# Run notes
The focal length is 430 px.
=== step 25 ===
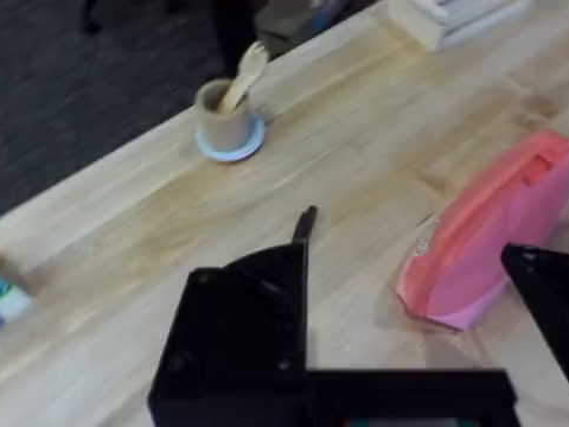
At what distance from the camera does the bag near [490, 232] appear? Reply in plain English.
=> The depth is 0.355 meters.
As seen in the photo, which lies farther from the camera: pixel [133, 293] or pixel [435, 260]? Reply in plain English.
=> I'd go with pixel [133, 293].
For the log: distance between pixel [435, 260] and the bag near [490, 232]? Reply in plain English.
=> Roughly 0.055 meters in a straight line.
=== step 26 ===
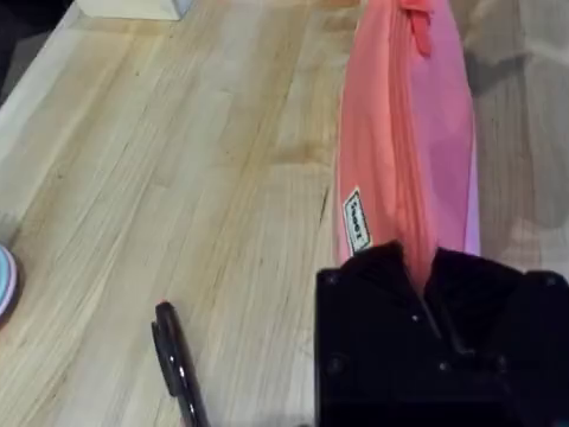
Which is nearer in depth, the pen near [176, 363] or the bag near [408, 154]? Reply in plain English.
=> Pretty sure it's the bag.
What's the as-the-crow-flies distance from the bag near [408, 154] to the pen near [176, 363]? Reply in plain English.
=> Around 0.173 meters.
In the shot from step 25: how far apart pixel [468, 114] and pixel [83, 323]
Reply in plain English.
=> They're about 0.496 meters apart.
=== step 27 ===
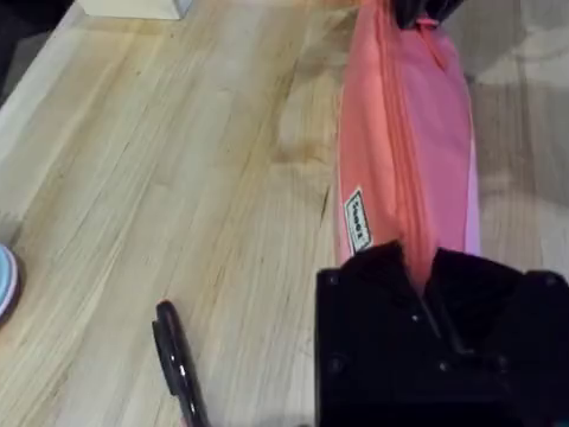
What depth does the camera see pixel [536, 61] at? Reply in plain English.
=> It's about 0.326 meters away.
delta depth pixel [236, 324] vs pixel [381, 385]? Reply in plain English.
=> 0.166 meters, approximately.
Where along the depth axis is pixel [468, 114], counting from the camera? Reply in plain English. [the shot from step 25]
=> Pixel [468, 114] sits about 0.528 meters away.
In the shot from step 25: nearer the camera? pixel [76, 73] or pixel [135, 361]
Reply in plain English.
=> It looks like pixel [135, 361] is nearer.
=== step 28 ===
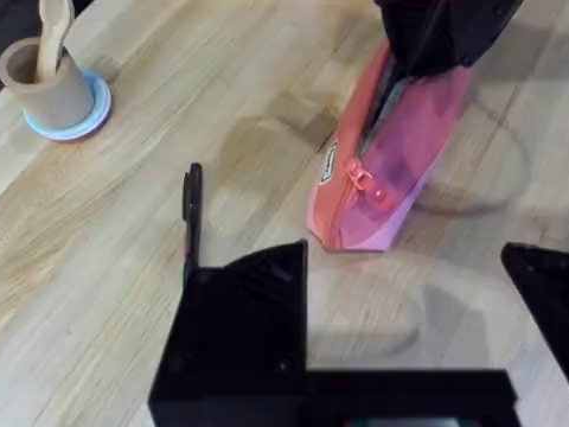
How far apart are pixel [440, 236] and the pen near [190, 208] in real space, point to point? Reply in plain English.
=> They're about 0.222 meters apart.
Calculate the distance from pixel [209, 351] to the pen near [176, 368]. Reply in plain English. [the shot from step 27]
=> I get 0.021 meters.
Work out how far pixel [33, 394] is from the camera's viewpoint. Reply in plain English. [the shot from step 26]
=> It's about 0.266 meters away.
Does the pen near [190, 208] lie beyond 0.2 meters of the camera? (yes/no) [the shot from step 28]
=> Yes.
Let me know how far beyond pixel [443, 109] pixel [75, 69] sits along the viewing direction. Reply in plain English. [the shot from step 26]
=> Estimated 0.198 meters.
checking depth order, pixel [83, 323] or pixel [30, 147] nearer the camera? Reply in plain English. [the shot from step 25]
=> Pixel [83, 323] is nearer the lens.
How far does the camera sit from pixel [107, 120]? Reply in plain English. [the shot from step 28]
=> Roughly 0.438 meters from the viewpoint.
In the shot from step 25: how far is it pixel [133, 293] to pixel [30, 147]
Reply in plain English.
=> Somewhere around 1.590 meters.
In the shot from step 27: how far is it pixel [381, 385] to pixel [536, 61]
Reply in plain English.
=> roughly 0.328 meters
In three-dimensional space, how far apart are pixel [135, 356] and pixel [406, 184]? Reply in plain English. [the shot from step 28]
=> Estimated: 0.256 meters.
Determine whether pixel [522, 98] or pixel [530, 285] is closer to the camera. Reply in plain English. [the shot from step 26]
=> The nearer one is pixel [530, 285].
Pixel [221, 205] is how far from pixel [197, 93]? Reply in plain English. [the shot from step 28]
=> I'd say 0.127 meters.
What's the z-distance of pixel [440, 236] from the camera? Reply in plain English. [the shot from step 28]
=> 0.371 meters.
